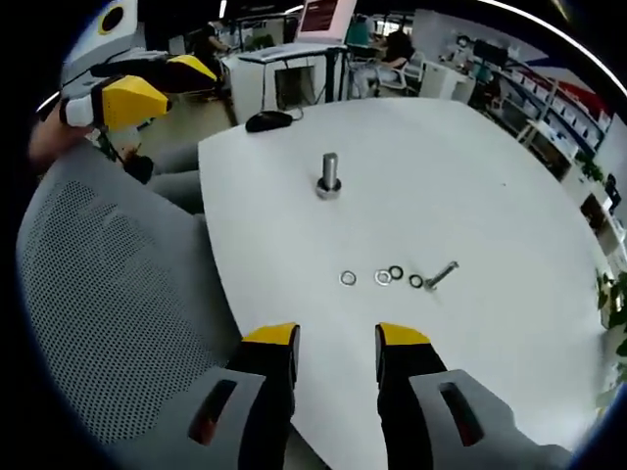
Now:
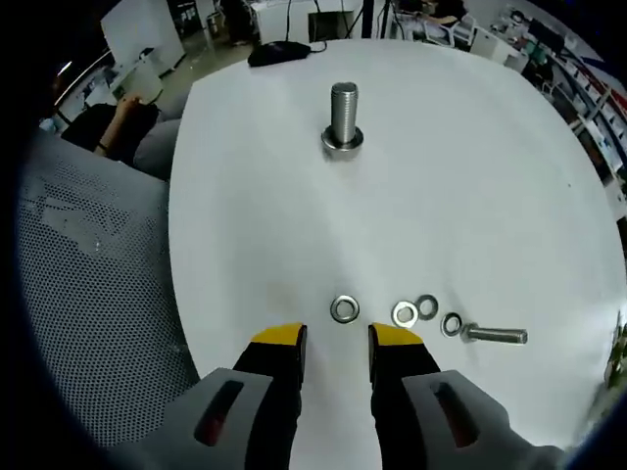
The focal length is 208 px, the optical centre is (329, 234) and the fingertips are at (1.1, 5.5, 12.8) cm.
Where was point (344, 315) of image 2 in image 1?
[347, 280]
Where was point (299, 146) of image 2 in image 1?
[300, 192]
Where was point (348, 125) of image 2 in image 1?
[332, 178]
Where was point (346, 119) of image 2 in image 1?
[331, 174]
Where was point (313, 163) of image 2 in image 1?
[310, 202]
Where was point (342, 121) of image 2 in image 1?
[329, 176]
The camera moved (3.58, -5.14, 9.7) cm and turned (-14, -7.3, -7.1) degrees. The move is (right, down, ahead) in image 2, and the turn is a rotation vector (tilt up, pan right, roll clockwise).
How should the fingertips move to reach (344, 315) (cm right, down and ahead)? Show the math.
Match in image 1: (347, 280)
Lens distortion: small
Without the rotation = (347, 280) rotated by (14, 7.3, 7.1) degrees = (371, 232)
Parallax in y = 232 - 315 = -83 px
Pixels from centre = 232 - 234 = -2 px
Depth = (focal length * move down - pixels from centre * move ahead) / parallax = (208 * (-5.14) - (-2) * 9.7) / (-83) = (-1069.12 - (-19.4)) / (-83) = -1049.72 / (-83) = 12.6 cm
Right of the camera ~ 1.0 cm
Down from the camera ~ 5.3 cm
From the fingertips = (right, down, depth) - fingertips = (1.0, 5.3, 12.6) - (1.1, 5.5, 12.8) = (-0.1, -0.2, -0.2) cm
Between the fingers? yes
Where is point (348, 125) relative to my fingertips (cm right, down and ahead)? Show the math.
Match in image 1: (332, 178)
Lens distortion: small
Without the rotation = (332, 178) rotated by (14, 7.3, 7.1) degrees = (372, 120)
Parallax in x = 372 - 348 = 24 px
Pixels from centre = 372 - 329 = 43 px
Depth = (focal length * move right - pixels from centre * move ahead) / parallax = (208 * 3.58 - 43 * 9.7) / 24 = (744.64 - 417.1) / 24 = 327.54 / 24 = 13.6 cm
Right of the camera ~ 1.4 cm
Down from the camera ~ -7.8 cm
From the fingertips = (right, down, depth) - fingertips = (1.4, -7.8, 13.6) - (1.1, 5.5, 12.8) = (0.3, -13.3, 0.8) cm
Between the fingers? no
